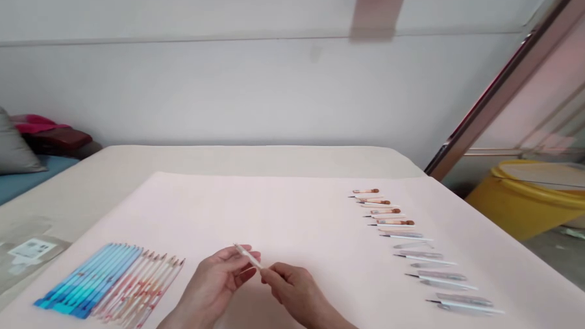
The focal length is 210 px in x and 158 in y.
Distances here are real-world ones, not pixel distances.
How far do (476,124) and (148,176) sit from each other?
4.205 ft

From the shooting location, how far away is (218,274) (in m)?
0.266

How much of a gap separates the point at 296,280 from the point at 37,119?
1.139m

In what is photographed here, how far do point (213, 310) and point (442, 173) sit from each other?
1.273 meters

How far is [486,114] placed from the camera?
938 mm

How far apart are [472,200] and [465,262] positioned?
0.895 metres

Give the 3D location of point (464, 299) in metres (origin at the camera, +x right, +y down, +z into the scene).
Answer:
(0.286, 0.308, 0.389)

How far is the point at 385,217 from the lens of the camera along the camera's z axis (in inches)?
21.74

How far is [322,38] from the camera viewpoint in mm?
688

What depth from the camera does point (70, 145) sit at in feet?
2.258

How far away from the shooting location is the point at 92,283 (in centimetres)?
30.3

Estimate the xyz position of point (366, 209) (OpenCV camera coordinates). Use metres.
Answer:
(0.188, 0.158, 0.575)

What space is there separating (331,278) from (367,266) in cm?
8.0

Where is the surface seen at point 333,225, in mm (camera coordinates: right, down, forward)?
(95, 196, 508)

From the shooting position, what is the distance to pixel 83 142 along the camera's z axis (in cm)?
73.3

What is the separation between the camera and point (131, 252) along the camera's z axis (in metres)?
0.372

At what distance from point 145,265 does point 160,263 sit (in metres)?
0.027

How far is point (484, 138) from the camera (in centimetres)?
156.1
